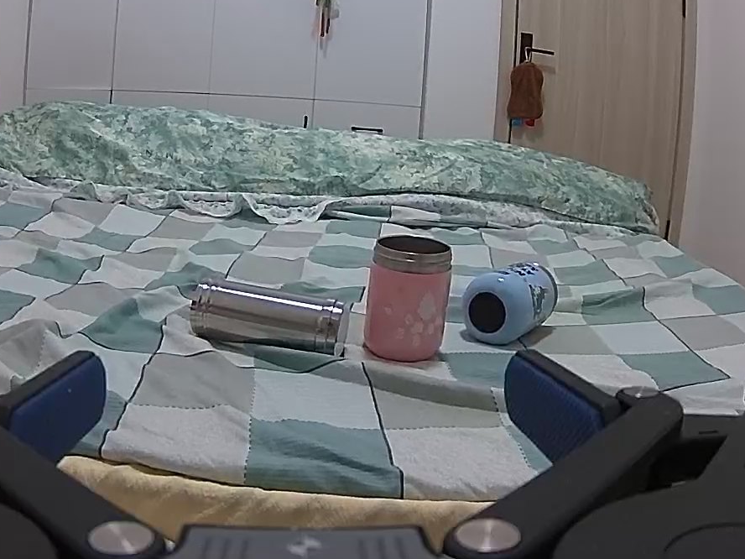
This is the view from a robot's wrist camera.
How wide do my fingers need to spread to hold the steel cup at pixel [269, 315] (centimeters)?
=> 5.4 cm
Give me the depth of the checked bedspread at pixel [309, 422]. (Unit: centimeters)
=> 44.5 cm
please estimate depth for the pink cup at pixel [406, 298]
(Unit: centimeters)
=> 57.6 cm
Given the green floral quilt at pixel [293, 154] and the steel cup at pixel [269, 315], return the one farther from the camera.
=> the green floral quilt
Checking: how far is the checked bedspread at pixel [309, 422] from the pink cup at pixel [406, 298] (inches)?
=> 6.9 in
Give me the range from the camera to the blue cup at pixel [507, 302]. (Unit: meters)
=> 0.630 m
